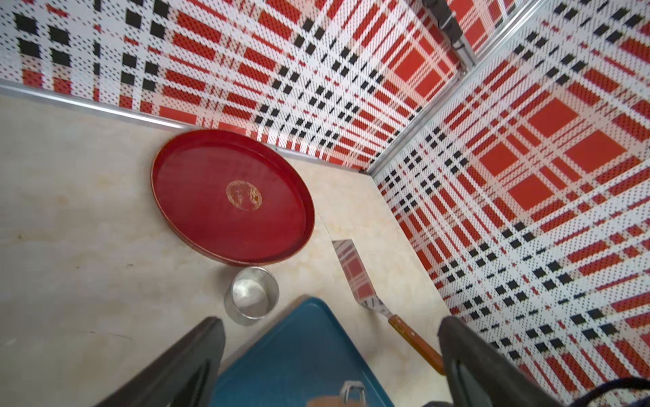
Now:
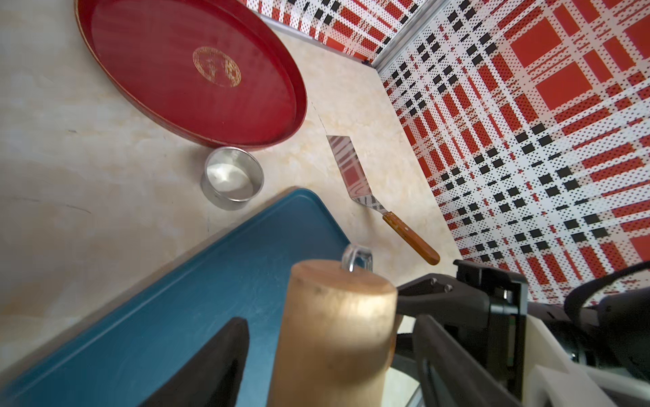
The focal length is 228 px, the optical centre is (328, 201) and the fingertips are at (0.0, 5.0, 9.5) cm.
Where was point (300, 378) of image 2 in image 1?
out of view
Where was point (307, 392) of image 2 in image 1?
out of view
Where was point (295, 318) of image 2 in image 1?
out of view
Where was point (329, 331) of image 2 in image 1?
out of view
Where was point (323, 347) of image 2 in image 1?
out of view
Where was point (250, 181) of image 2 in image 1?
[266, 296]
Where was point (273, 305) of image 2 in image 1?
out of view
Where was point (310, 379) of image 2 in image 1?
out of view
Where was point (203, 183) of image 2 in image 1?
[226, 301]
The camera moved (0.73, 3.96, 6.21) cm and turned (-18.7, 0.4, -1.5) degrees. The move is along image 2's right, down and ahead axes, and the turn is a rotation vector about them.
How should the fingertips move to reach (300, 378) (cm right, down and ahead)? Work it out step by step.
Match in image 1: out of view, so can't triangulate
Depth ≈ 7.8 cm
Right of the camera ≈ -1.0 cm
Down from the camera ≈ 5.7 cm
Offset = (right, down, depth) - fingertips = (-1.0, 5.7, 7.8) - (0.0, 5.0, 9.5) = (-1.0, 0.7, -1.7) cm
Between the fingers? yes
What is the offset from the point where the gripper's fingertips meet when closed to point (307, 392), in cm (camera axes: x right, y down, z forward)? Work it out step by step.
Match in image 1: out of view, so can't triangulate
Depth ≈ 7.7 cm
Right of the camera ≈ -0.7 cm
Down from the camera ≈ 6.1 cm
Offset = (right, down, depth) - fingertips = (-0.7, 6.1, 7.7) - (0.0, 5.0, 9.5) = (-0.7, 1.1, -1.8) cm
Between the fingers? yes
